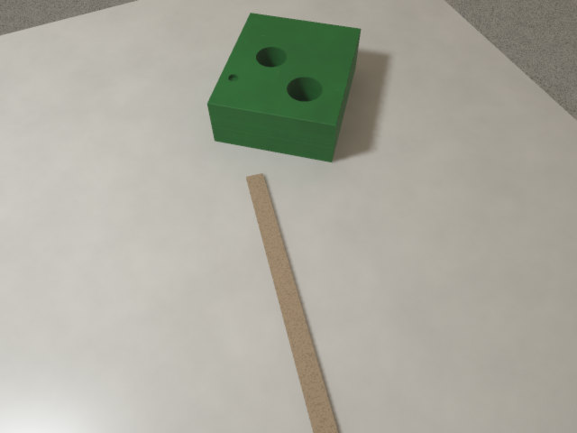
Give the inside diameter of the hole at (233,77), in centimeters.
Roughly 1.0 cm
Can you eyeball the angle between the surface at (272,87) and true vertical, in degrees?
Roughly 90 deg
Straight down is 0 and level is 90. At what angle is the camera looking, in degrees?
Roughly 33 deg
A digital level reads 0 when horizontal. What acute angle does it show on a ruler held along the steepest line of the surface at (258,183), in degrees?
Roughly 0 deg
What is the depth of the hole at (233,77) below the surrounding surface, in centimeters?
Roughly 0.4 cm
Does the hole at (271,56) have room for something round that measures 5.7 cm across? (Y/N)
N
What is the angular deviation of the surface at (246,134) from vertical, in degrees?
Roughly 0 deg
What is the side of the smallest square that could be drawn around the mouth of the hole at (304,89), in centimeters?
Roughly 3.3 cm
